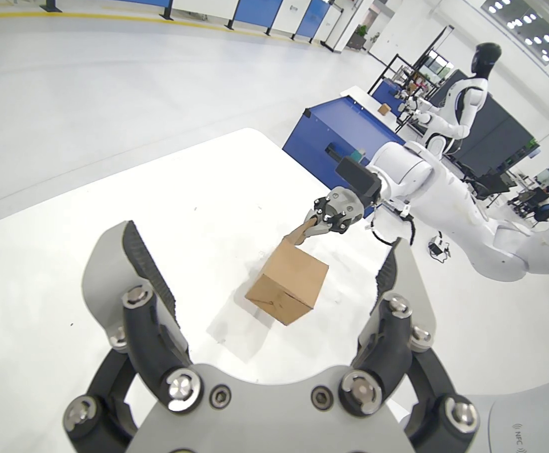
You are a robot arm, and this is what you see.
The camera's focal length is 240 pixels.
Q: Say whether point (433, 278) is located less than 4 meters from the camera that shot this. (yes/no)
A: yes
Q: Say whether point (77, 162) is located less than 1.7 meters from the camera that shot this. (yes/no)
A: yes
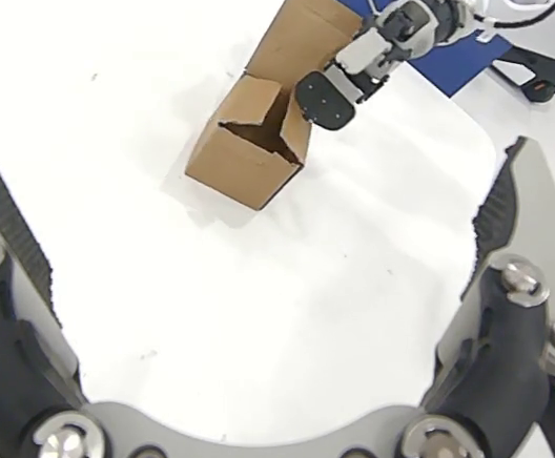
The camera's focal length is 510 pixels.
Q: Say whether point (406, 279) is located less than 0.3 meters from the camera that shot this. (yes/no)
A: no
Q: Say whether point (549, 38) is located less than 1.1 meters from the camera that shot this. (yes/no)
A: yes
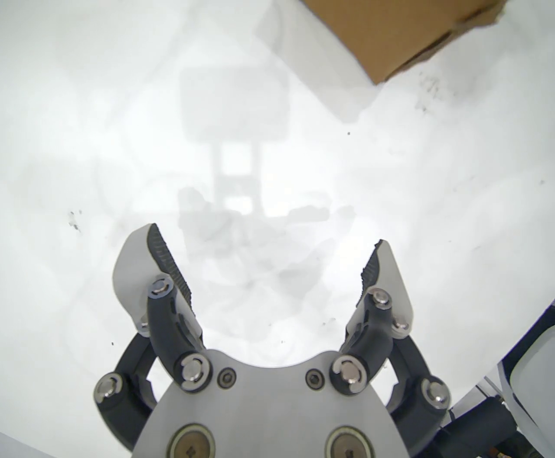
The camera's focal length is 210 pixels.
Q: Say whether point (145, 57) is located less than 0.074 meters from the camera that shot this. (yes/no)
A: no
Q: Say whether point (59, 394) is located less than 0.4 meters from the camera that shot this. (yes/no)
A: yes
